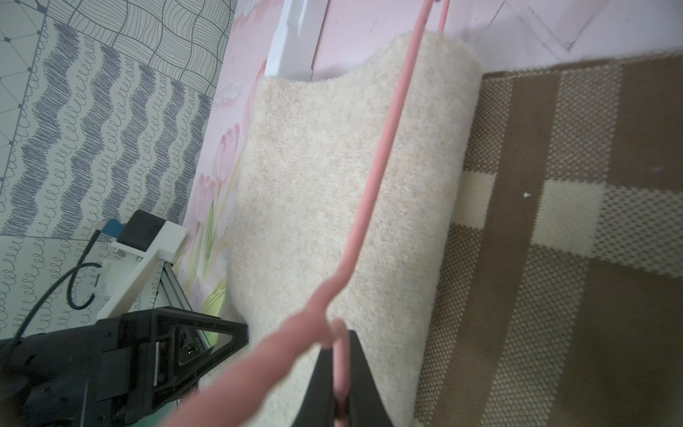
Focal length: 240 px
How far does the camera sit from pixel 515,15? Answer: 6.0 in
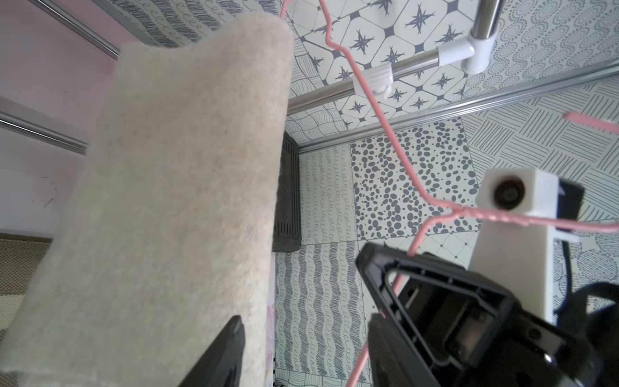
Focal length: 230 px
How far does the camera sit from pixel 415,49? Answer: 20.6 in
